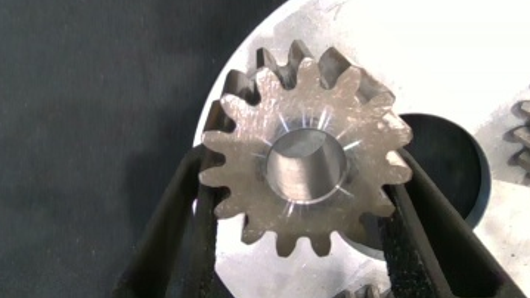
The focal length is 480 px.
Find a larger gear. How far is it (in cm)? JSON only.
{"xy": [296, 115], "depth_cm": 9.2}
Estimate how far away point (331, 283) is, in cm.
15.6
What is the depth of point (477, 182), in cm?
15.3
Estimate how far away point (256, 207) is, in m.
0.10
